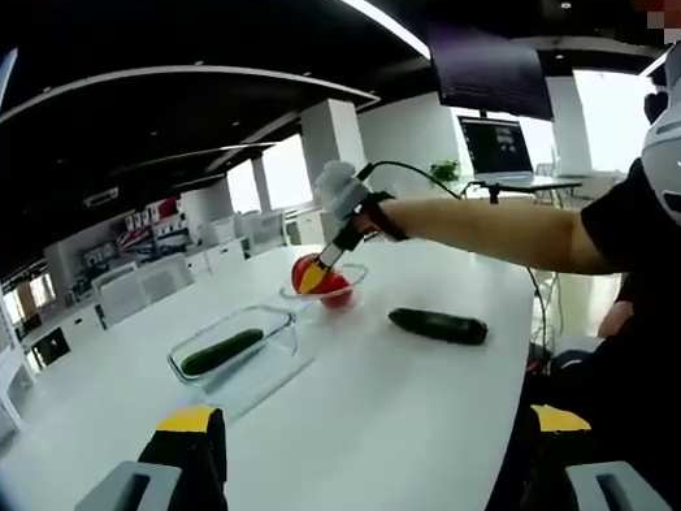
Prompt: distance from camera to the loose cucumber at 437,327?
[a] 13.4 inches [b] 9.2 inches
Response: a

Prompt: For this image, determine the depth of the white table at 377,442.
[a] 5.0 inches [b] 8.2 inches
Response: b

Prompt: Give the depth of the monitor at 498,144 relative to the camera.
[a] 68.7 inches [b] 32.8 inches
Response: b

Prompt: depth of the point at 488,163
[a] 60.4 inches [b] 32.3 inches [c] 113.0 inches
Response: b

